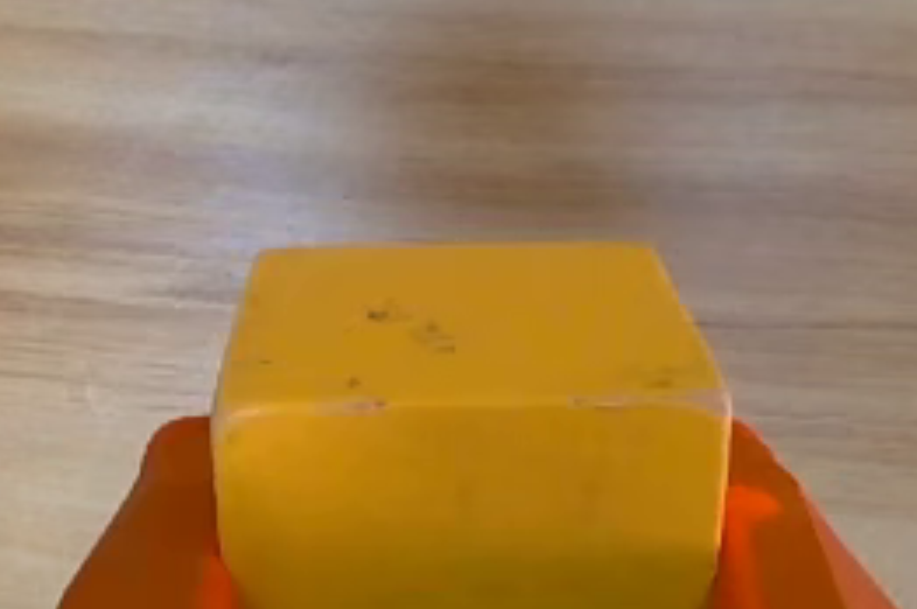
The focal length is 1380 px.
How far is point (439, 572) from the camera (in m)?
0.119
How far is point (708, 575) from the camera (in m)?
0.119
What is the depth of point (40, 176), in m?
0.234
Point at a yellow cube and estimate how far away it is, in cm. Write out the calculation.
Position in the image: (463, 432)
Edge pixels: (218, 516), (719, 516)
Apparent size = 719 - 218 = 501 px
Actual size: about 4.3 cm
Depth = focal length * actual size / apparent size = 1380 * 4.3 / 501 = 11.8 cm
